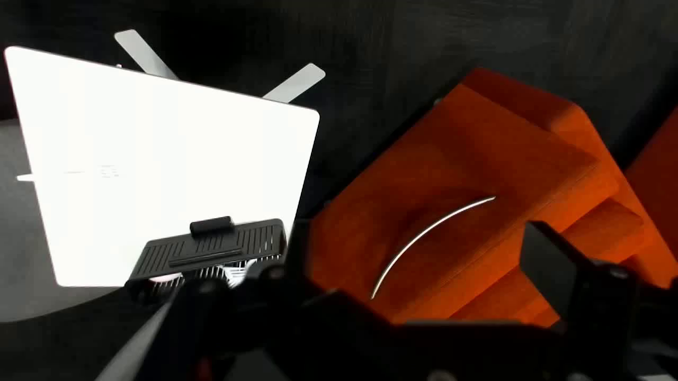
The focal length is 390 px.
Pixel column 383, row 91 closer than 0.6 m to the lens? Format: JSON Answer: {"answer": false}
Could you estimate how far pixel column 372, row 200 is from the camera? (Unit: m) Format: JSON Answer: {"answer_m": 1.103}
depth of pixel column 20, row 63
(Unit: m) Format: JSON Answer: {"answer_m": 0.558}
